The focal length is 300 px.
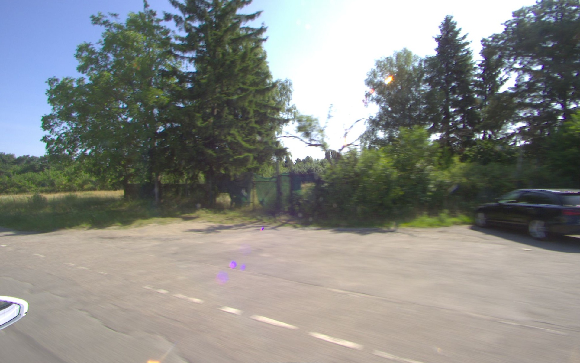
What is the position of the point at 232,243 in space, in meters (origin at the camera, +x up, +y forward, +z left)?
(-1.64, 9.00, 1.76)

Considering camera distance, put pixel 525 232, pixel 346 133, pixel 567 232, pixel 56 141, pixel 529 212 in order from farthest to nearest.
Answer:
pixel 56 141
pixel 346 133
pixel 525 232
pixel 529 212
pixel 567 232

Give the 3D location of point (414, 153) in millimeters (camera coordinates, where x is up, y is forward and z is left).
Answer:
(1431, 13278, -5544)

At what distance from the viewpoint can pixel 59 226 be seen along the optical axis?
12.2m

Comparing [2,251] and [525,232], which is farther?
[525,232]

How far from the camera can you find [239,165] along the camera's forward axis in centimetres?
1568

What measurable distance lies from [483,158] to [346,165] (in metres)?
18.6

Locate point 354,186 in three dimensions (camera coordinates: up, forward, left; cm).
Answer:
(2, 1358, -292)

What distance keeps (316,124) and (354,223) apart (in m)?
5.19

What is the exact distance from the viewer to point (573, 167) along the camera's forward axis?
1452 cm

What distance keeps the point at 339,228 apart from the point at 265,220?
326 centimetres

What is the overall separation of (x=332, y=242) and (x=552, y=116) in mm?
23393

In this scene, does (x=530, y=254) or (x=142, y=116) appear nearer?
(x=530, y=254)

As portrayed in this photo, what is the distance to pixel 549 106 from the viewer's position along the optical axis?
22404 millimetres

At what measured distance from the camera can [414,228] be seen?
11.5 meters

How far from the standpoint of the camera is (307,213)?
45.5ft

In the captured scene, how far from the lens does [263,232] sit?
35.2ft

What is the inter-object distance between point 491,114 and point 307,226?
23134 mm

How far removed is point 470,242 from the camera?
338 inches

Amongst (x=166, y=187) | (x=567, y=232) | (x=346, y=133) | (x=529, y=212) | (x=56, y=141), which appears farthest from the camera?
(x=166, y=187)

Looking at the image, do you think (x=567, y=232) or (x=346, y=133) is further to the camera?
(x=346, y=133)

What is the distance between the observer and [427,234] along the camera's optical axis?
9.98m

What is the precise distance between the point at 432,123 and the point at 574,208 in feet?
92.9
